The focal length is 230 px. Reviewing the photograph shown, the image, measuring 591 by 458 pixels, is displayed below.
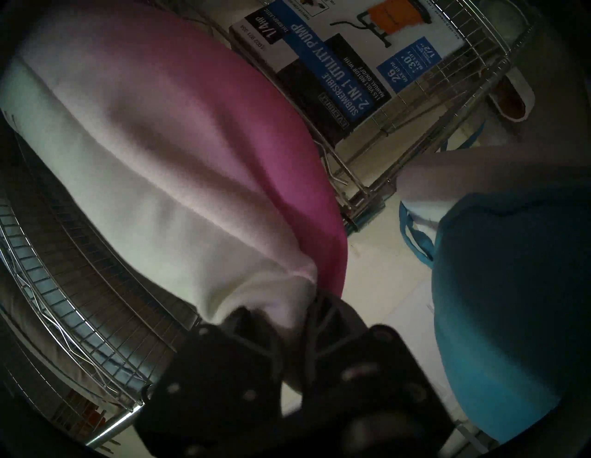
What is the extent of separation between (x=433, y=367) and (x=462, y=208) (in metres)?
1.199

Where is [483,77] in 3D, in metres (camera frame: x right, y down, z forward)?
(0.275, -0.217, 0.257)

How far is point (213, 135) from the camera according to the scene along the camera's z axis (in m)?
0.102

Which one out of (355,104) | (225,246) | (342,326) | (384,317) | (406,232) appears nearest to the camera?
(342,326)

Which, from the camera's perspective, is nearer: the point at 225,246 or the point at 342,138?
the point at 225,246

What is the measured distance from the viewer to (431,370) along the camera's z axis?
925 millimetres

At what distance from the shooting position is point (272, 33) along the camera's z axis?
0.246 m

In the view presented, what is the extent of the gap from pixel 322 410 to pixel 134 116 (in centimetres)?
13.8

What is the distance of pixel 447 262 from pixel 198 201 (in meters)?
0.132

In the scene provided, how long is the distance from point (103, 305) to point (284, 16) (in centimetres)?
48.7

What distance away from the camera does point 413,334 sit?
0.880 m

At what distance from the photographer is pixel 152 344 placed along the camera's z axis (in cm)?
33.7

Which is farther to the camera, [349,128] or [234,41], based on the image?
[349,128]

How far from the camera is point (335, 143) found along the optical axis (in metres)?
0.273

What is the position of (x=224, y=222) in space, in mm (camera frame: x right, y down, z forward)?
(-32, -2, 102)

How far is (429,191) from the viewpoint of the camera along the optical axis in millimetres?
189

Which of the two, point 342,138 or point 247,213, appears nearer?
point 247,213

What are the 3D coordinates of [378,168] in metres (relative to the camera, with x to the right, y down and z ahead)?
(0.291, -0.199, 0.751)

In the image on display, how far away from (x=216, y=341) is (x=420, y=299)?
0.987m

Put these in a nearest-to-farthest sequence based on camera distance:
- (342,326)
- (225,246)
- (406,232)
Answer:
(342,326)
(225,246)
(406,232)

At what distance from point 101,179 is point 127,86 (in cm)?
5.0

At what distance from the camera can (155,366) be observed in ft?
1.011

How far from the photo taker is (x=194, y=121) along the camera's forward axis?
3.98 inches
